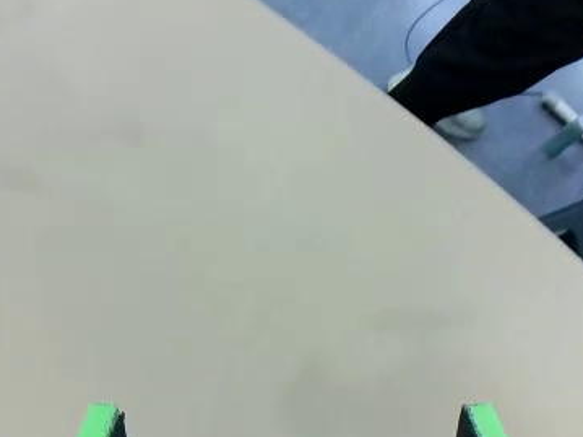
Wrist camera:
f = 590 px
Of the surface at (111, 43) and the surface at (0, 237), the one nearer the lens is the surface at (0, 237).
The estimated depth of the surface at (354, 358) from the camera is 473 millimeters.
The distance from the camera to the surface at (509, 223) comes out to 563 millimeters.
